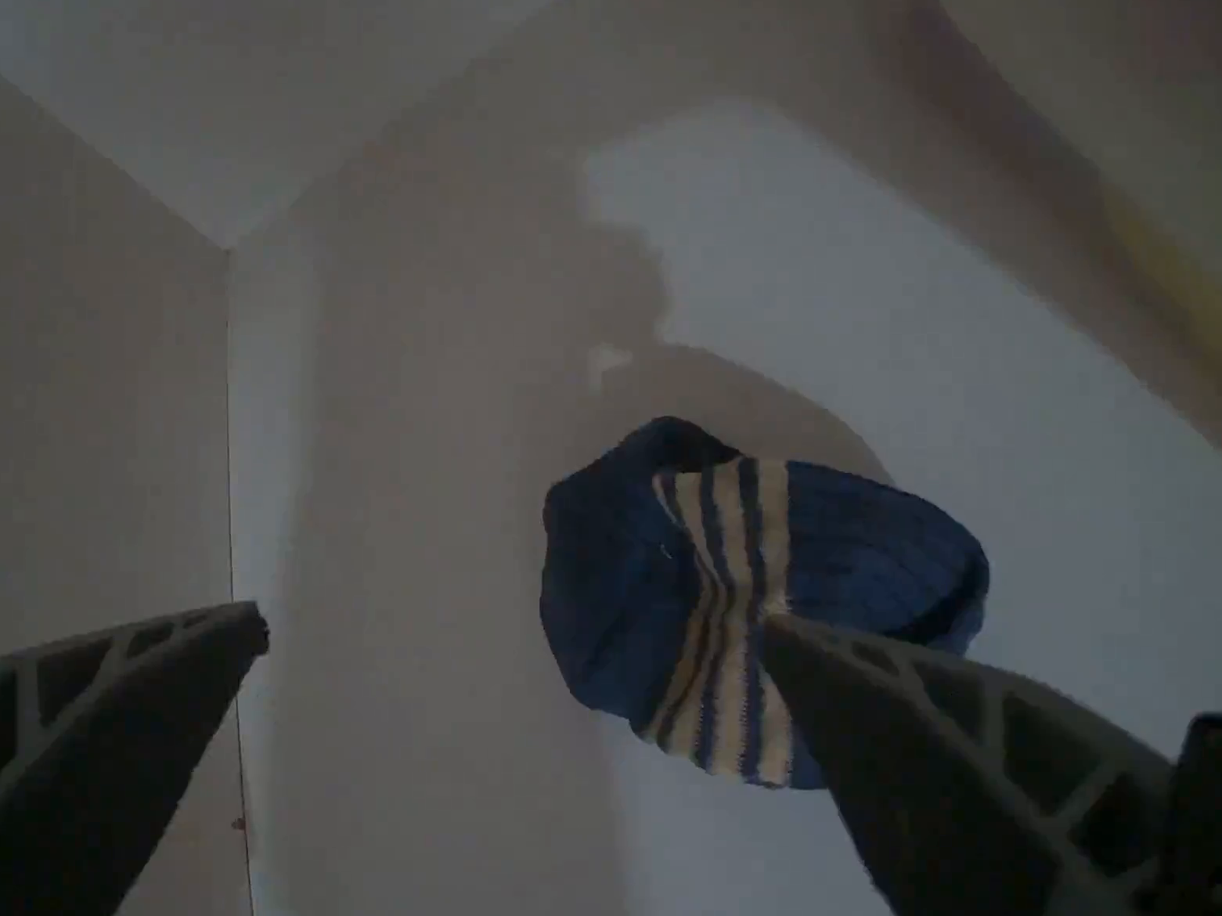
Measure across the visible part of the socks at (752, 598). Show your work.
Actual size ≈ 8.2 cm
Endpoints: (700, 767), (795, 461)
Size in pixels = sqrt((795 - 700)^2 + (767 - 461)^2) = 320 px
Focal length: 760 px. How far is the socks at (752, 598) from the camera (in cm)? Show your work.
Depth = focal length * actual size / size in pixels = 760 * 8.2 / 320 = 19.5 cm
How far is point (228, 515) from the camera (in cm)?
41.5
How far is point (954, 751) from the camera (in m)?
0.068
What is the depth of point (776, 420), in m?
0.262
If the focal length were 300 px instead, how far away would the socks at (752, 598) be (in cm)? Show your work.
Depth = focal length * actual size / size in pixels = 300 * 8.2 / 320 = 7.7 cm
